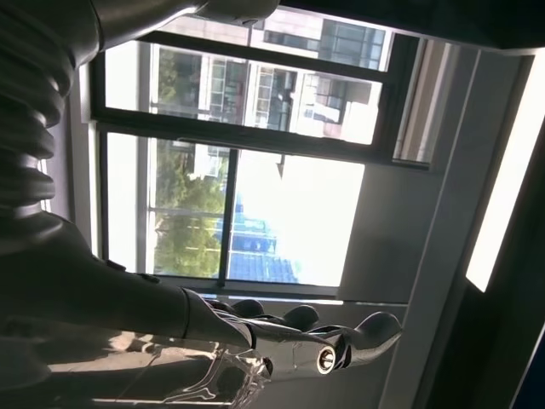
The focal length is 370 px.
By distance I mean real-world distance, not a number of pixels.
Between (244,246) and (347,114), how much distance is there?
1037 mm

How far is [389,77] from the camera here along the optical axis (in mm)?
2039

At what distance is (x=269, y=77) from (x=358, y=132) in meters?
0.603

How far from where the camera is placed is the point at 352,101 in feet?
6.931

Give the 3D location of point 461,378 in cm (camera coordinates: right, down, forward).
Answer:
(117.9, 109.1, 216.9)

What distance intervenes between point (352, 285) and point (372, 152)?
85.9 cm

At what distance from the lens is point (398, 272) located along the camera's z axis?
7.565ft

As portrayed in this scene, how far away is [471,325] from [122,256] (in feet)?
7.122

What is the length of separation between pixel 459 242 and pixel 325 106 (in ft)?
3.639

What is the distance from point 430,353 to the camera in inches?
88.06

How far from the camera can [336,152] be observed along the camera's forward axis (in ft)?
6.998

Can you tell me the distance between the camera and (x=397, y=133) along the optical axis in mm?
2134

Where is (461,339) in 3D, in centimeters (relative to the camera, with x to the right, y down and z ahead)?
(113.7, 81.5, 209.8)

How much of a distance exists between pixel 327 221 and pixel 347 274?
0.365 m

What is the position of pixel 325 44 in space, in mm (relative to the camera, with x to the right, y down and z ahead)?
(297, -883, 2014)

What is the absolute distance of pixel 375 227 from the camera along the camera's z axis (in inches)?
88.36

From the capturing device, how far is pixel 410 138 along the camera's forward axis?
2.147 m

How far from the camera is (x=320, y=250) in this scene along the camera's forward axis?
237.7cm
